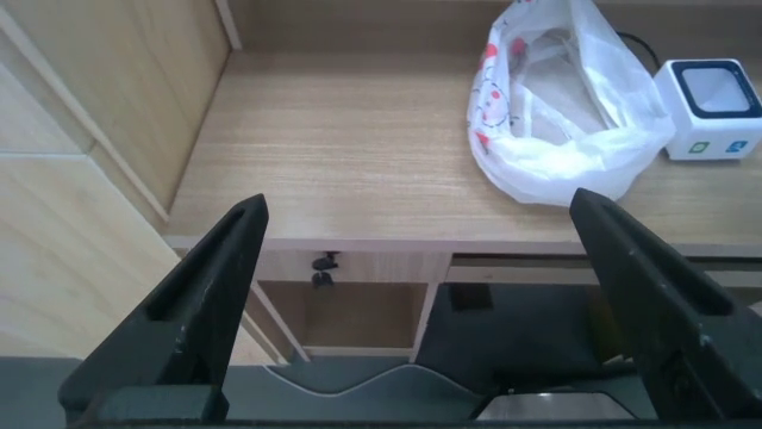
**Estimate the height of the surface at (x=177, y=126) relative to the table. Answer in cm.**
About 3.5 cm

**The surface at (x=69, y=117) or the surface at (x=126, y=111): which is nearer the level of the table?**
The surface at (x=126, y=111)

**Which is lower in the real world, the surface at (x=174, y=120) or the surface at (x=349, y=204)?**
The surface at (x=349, y=204)

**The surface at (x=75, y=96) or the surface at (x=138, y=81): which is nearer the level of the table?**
The surface at (x=138, y=81)

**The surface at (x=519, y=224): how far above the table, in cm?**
About 0.0 cm

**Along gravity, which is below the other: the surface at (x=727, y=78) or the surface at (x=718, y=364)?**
The surface at (x=727, y=78)

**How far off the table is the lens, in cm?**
About 36.1 cm

